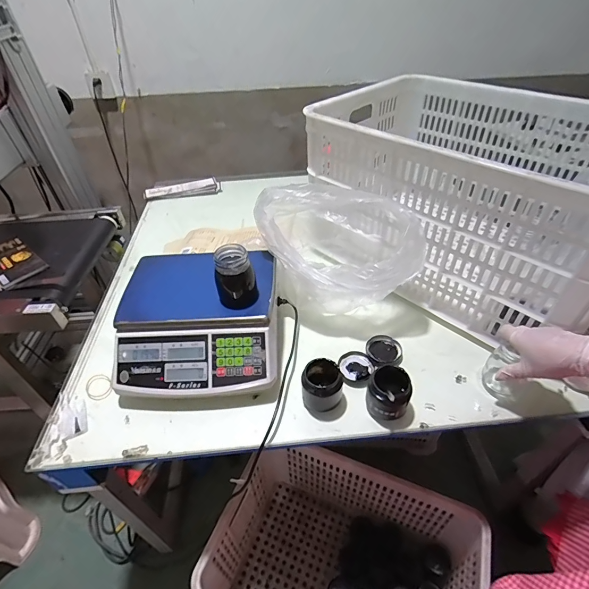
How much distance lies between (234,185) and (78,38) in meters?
0.93

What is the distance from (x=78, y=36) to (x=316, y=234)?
54.58 inches

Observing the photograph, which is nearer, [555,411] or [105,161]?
[555,411]

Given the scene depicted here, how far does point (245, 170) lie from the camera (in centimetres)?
190.2

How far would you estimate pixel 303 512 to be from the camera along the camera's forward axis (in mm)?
1031

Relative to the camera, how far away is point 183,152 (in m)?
1.78

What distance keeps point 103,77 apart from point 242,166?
0.69 metres

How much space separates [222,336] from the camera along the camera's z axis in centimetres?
60.0

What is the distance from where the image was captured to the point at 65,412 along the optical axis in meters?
0.61

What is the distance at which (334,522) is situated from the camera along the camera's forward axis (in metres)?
1.01

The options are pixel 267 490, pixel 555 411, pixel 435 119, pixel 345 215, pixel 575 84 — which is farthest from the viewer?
pixel 575 84

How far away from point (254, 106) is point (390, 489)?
169.9 cm

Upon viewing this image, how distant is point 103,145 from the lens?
1715 millimetres

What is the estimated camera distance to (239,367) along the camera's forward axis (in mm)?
592

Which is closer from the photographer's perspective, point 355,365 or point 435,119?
point 355,365

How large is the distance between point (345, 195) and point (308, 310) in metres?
0.24

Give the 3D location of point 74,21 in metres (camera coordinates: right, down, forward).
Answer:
(-0.848, -1.050, 1.374)

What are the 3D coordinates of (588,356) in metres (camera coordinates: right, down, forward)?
(0.365, 0.078, 0.444)

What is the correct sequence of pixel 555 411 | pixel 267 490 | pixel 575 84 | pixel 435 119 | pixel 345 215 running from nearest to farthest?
pixel 555 411
pixel 345 215
pixel 435 119
pixel 267 490
pixel 575 84

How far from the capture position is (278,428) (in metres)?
0.58

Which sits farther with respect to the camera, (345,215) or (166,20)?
(166,20)

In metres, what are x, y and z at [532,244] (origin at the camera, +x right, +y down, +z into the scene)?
(0.353, -0.074, 0.529)

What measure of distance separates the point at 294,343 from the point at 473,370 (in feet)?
1.09
